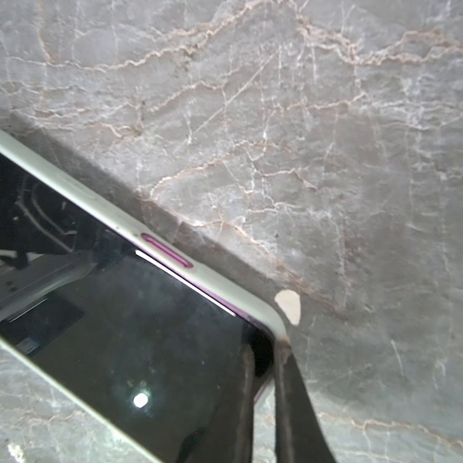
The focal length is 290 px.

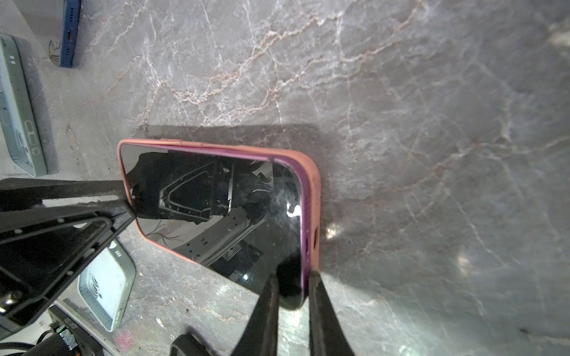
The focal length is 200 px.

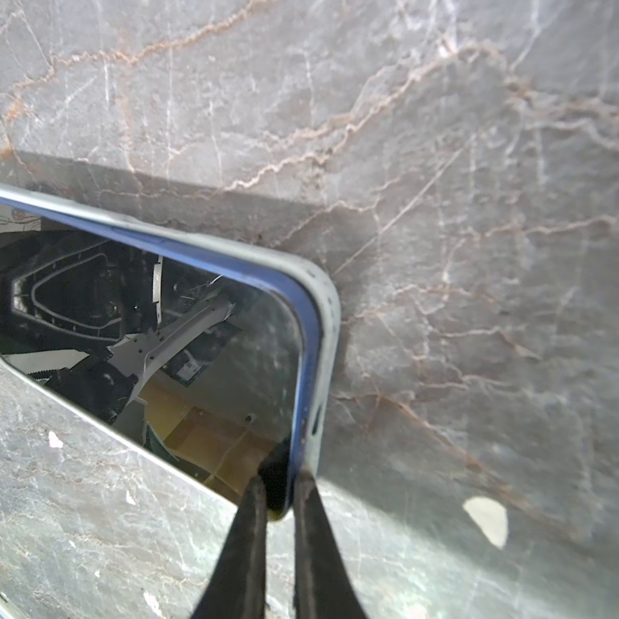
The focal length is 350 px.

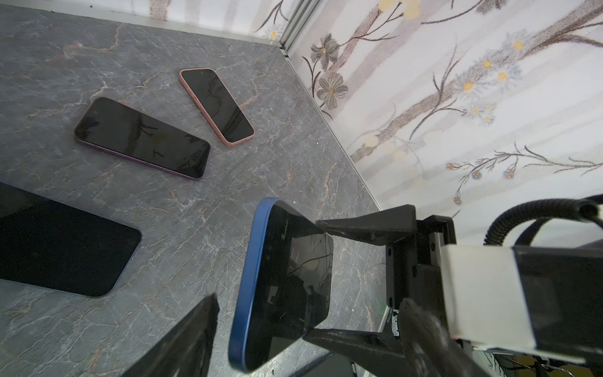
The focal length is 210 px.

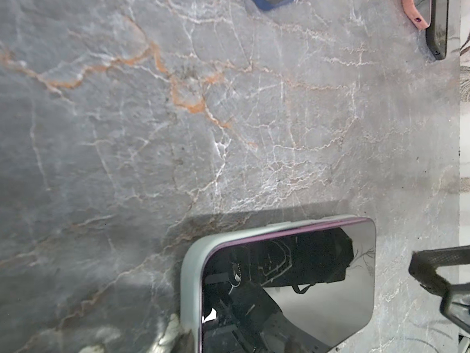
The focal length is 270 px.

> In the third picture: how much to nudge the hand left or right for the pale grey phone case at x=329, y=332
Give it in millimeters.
14 mm right
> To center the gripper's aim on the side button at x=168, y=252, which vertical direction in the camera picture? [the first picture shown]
up
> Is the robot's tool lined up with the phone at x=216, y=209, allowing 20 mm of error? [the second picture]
no
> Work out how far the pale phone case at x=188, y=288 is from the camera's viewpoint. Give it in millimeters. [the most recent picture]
106 mm
